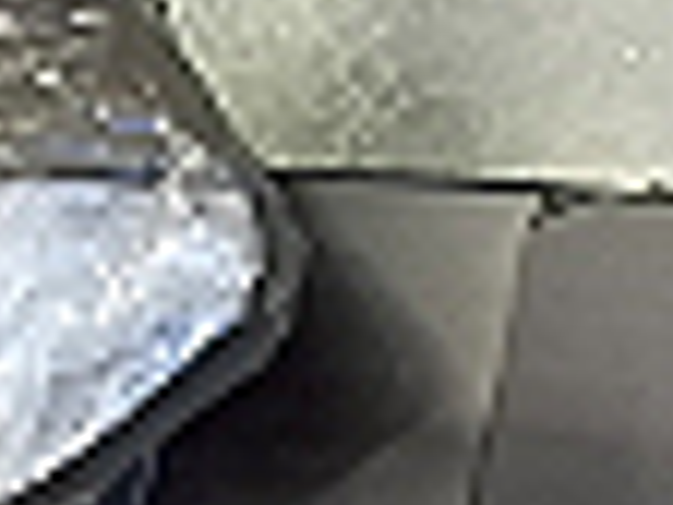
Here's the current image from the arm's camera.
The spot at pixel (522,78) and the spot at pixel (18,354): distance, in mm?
roughly 476 millimeters

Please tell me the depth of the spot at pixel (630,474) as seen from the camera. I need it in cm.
roughly 40 centimeters

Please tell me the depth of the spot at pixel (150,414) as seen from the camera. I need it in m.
roughly 0.39 meters

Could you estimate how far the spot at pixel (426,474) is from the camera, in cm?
roughly 47 centimeters

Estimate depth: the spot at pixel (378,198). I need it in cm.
roughly 54 centimeters

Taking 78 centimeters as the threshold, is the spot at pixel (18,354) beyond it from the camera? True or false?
false

